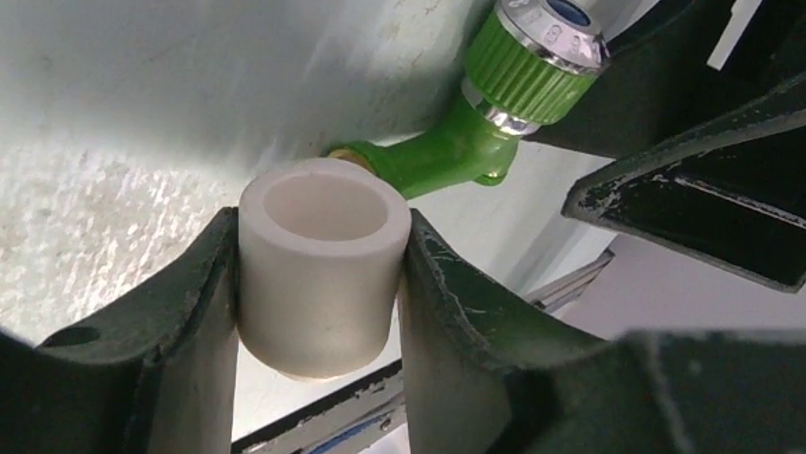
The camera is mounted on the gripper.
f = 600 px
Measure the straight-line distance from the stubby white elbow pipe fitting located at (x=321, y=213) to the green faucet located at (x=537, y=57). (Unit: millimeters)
roughly 86 millimeters
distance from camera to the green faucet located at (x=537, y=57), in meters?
Roughly 0.173 meters.
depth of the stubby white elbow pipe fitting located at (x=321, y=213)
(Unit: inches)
I'd estimate 5.1 inches.
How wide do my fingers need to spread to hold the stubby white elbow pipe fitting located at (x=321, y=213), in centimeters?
About 3.1 centimeters, judging by the image.
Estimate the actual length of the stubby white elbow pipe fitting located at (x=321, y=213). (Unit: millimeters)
Somewhere around 45 millimeters.
